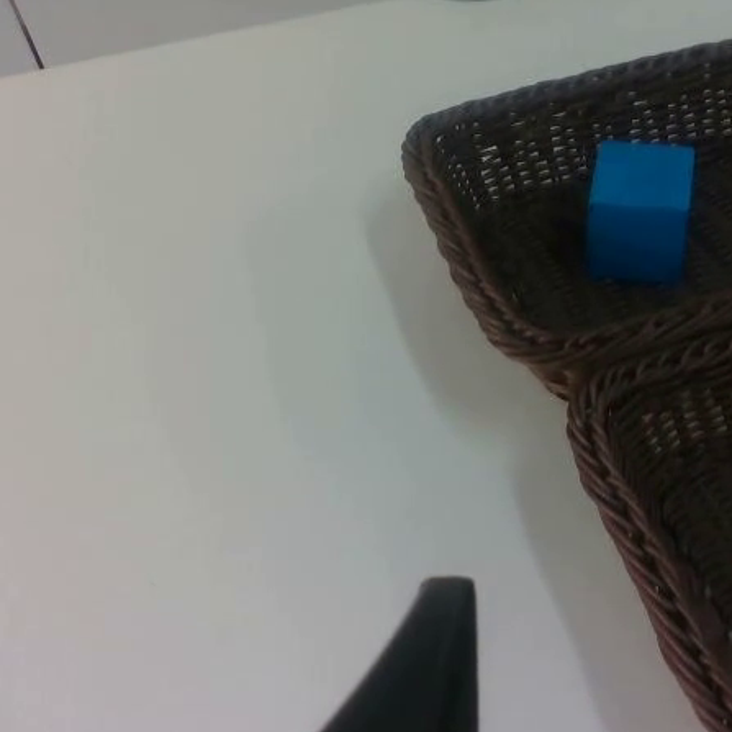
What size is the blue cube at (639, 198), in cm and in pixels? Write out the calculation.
Real size ≈ 7.0 cm
Edges: (633, 281), (644, 144)
Apparent size = √((644 - 633)² + (281 - 144)²) = 137 px
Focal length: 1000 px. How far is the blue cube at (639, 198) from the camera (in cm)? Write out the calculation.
Distance from the camera = focal length · real size / apparent size = 1000 · 7.0 / 137 = 51.1 cm
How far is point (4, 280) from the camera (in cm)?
56.2
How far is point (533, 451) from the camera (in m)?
0.477
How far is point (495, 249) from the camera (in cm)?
54.7
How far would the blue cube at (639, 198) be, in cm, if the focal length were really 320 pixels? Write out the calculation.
Distance from the camera = focal length · real size / apparent size = 320 · 7.0 / 137 = 16.4 cm
